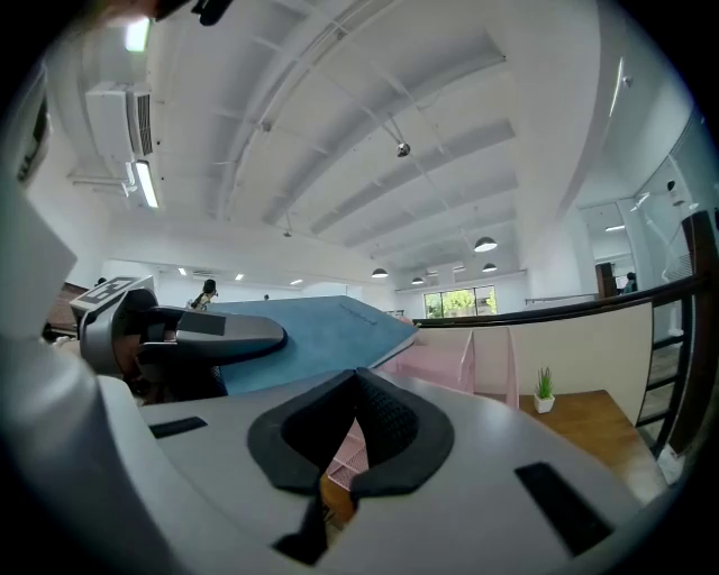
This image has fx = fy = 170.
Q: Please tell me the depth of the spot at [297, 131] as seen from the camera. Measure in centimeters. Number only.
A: 192.9
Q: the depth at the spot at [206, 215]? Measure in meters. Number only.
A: 3.195
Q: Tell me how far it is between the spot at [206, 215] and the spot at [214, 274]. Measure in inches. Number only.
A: 82.2
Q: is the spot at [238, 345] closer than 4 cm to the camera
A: No
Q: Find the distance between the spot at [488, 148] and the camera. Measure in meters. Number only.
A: 2.053
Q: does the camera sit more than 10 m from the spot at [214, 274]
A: No
